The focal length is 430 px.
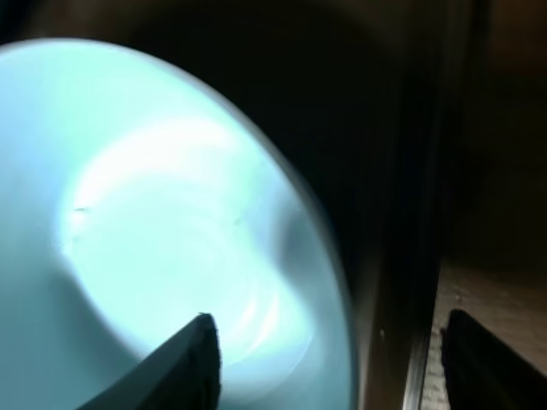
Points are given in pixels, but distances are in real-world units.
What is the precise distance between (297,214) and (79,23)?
0.307 ft

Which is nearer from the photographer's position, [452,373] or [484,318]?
[452,373]

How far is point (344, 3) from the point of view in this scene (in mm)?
112

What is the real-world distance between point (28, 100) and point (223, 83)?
0.175ft

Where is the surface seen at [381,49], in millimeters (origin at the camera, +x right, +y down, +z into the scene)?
(29, -41, 110)

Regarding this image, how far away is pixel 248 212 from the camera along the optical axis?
12.5 centimetres

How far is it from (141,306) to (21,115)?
0.216 feet

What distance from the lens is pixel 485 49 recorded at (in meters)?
0.101

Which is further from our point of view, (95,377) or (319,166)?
(95,377)

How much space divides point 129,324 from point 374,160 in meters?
0.094

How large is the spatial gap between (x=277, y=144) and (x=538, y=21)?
0.074 m

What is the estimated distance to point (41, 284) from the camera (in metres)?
0.142

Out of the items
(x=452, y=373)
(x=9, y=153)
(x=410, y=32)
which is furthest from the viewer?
(x=9, y=153)

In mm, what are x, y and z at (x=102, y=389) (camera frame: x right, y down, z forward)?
(-53, 57, 141)

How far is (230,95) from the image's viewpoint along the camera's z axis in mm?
126

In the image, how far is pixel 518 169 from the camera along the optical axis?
0.335 ft

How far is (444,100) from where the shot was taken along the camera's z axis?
0.349 ft

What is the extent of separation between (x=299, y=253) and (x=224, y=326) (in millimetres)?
35

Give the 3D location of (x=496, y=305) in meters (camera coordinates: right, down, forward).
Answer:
(0.059, 0.027, 0.108)

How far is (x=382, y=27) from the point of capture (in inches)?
4.29

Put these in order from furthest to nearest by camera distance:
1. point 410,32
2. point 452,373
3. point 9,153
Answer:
1. point 9,153
2. point 410,32
3. point 452,373

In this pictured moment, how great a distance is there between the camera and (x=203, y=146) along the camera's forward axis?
127 millimetres

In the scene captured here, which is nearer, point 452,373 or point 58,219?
point 452,373
